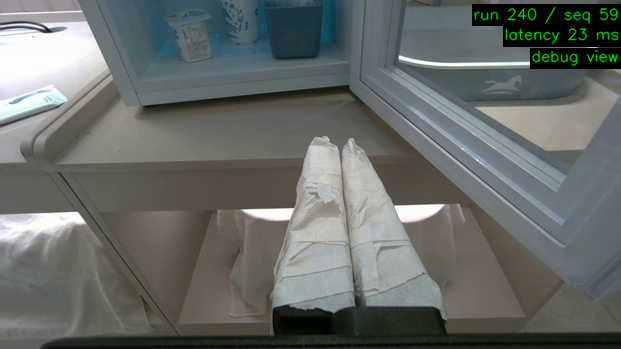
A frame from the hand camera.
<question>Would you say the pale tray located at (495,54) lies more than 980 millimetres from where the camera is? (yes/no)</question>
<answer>No.</answer>
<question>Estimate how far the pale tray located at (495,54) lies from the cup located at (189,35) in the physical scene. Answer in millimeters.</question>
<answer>They're about 564 millimetres apart.</answer>
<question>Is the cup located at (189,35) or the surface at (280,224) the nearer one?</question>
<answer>The cup located at (189,35) is closest.</answer>
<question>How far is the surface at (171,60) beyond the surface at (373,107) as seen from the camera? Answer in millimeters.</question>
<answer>It's 66 millimetres farther away.</answer>
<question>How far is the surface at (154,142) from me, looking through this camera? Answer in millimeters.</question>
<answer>432 millimetres or so.</answer>
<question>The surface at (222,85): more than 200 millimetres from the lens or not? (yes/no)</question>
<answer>Yes.</answer>
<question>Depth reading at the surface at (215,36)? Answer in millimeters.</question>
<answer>Maybe 557 millimetres.</answer>
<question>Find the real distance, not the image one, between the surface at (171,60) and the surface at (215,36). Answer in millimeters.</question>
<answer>approx 101 millimetres</answer>
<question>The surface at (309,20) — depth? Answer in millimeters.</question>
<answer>That's 455 millimetres.</answer>
